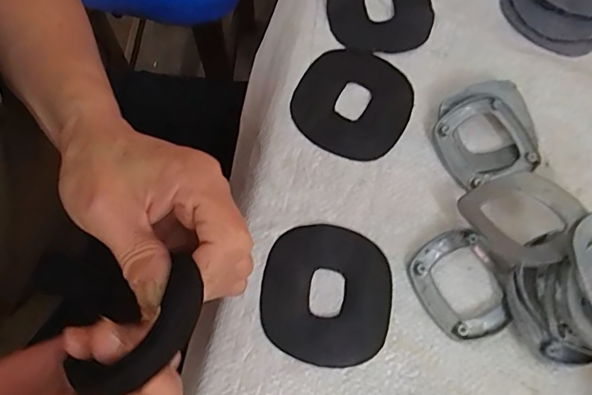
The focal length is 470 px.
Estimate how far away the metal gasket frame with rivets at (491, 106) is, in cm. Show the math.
Edge pixels: (434, 149), (531, 119)
Actual size: about 6.8 cm
Size in the image = sqrt((531 - 434)^2 + (149 - 119)^2) = 102 px
Distance from the camera = focal length * actual size / size in the image = 470 * 6.8 / 102 = 31.3 cm
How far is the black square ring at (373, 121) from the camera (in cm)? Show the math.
Edge pixels: (302, 77), (403, 132)
Actual size: about 8.0 cm
Size in the image = sqrt((403 - 302)^2 + (132 - 77)^2) = 115 px
Distance from the camera = focal length * actual size / size in the image = 470 * 8.0 / 115 = 32.7 cm
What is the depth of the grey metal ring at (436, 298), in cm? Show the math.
Edge pixels: (432, 238), (486, 336)
Actual size: about 6.7 cm
Size in the image = sqrt((486 - 432)^2 + (336 - 238)^2) = 112 px
Distance from the camera = focal length * actual size / size in the image = 470 * 6.7 / 112 = 28.1 cm
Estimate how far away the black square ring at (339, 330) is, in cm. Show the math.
Edge pixels: (326, 223), (326, 367)
Actual size: about 8.7 cm
Size in the image = 367 - 223 = 144 px
Distance from the camera = focal length * actual size / size in the image = 470 * 8.7 / 144 = 28.4 cm
